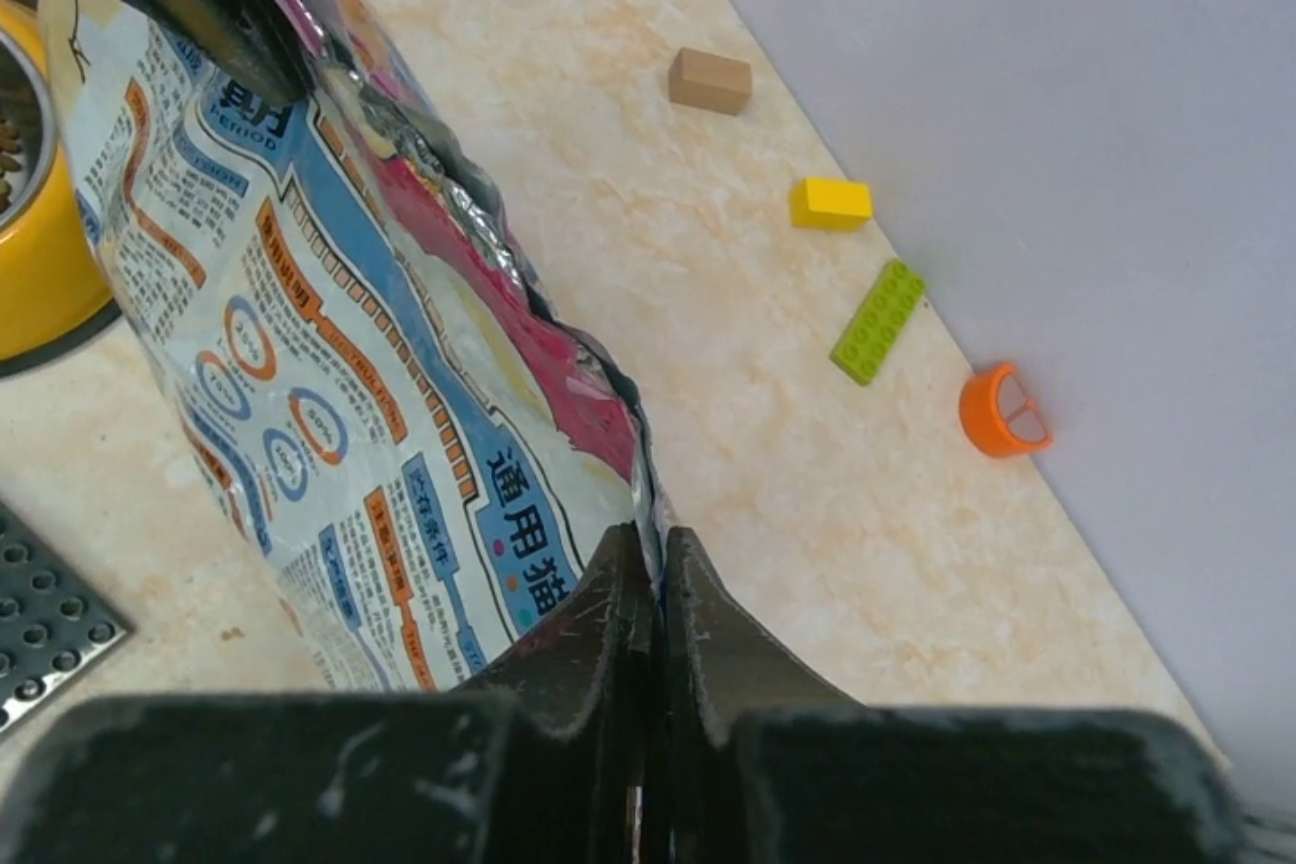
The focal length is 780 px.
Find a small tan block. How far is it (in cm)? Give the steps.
Pixel: (708, 80)
Opposite edges: (671, 73), (752, 90)
Span in pixels = sqrt((752 - 671)**2 + (90 - 73)**2) = 83 px
Physical span ~ 5.5 cm
Distance = focal length * physical span / span in pixels = 780 * 5.5 / 83 = 51.7 cm
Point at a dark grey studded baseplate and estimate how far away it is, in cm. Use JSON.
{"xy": [18, 625], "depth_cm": 33.0}
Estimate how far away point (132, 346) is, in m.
0.38
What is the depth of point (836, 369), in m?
0.53
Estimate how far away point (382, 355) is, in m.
0.18
